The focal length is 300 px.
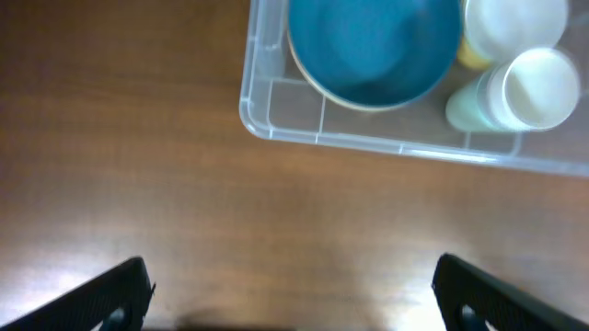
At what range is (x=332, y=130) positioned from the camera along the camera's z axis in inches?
16.04

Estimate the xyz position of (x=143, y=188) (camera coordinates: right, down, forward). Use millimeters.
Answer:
(-207, 31, 404)

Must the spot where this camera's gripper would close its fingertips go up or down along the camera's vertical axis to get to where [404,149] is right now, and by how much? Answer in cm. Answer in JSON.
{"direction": "up", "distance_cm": 4.9}

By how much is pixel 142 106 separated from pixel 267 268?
0.28 metres

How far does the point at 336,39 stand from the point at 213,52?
0.539ft

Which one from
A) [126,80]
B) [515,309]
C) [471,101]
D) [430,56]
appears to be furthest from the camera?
[126,80]

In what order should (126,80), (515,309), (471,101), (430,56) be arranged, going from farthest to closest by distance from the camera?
(126,80)
(430,56)
(471,101)
(515,309)

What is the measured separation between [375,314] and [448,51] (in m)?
0.36

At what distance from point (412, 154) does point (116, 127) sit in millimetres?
374

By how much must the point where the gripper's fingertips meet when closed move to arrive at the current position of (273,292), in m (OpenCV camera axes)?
(-0.029, 0.142, 0.318)

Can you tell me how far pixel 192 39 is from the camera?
1.316 ft

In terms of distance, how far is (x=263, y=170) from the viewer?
16.09 inches

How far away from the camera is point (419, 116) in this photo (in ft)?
1.35

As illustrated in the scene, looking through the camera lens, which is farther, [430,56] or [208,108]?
[208,108]

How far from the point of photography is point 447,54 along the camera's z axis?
352 millimetres

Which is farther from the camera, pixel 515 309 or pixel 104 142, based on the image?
pixel 104 142

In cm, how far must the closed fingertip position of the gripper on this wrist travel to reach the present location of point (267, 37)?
25.7

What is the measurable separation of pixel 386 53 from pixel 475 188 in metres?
0.23

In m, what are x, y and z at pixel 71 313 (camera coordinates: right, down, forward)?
(-0.048, 0.031, 0.063)

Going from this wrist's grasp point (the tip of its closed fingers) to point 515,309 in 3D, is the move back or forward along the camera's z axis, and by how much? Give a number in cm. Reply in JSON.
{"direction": "back", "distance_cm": 3.2}

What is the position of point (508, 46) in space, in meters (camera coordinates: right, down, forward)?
(0.280, -0.158, 0.389)

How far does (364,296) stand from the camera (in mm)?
417

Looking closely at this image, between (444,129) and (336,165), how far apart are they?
6.26 inches

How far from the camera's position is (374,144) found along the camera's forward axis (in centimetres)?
28.0

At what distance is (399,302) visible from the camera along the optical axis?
1.374 feet

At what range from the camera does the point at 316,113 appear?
0.41 m
